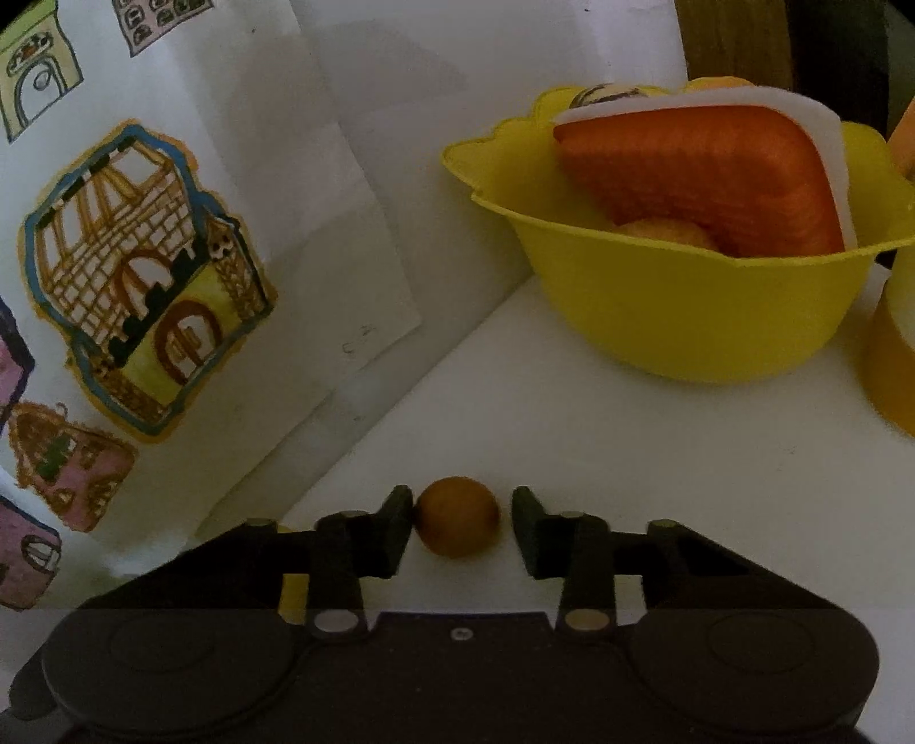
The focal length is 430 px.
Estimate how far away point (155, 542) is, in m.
0.143
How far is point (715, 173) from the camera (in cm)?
11.5
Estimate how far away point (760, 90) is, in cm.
8.8
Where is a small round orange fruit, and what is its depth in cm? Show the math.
Pixel: (456, 513)
Edge pixels: (457, 477), (457, 558)
Span in the image = 558 − 477 = 81 px
Real span ≈ 3.1 cm
Depth = focal length × real span / span in the image = 430 × 3.1 / 81 = 16.5 cm
